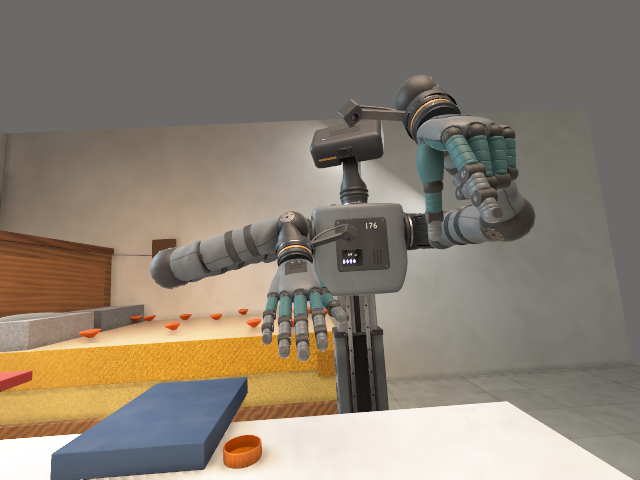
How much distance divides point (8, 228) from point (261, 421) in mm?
3918

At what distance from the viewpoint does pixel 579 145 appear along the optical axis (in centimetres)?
332.5

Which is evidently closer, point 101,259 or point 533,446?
point 533,446

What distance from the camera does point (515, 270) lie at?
3128 mm

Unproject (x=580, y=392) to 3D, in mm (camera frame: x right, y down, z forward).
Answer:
(2066, 1209, 2438)

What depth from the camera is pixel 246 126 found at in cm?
324.9

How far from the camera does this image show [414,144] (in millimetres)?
3275

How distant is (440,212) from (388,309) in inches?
111.59

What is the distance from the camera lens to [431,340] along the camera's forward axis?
9.892ft

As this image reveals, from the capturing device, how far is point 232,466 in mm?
407

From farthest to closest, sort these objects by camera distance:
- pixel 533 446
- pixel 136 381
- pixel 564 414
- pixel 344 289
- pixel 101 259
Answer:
pixel 101 259 → pixel 564 414 → pixel 136 381 → pixel 344 289 → pixel 533 446

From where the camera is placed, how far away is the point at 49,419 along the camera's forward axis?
1.64m

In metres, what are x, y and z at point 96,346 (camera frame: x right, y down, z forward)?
(-1.232, 0.587, 1.695)

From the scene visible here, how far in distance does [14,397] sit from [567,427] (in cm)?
321.7

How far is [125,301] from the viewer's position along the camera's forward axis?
298.4 cm

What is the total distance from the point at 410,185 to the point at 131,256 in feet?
9.55

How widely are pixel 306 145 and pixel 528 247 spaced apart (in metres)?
2.53

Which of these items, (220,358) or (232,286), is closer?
(220,358)

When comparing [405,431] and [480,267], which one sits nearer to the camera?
[405,431]

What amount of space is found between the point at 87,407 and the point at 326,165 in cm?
187.9

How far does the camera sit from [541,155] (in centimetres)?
329.8

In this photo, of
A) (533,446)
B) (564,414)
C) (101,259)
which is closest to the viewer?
(533,446)

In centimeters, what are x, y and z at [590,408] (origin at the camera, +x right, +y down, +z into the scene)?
(190.0, 118.4, 216.0)
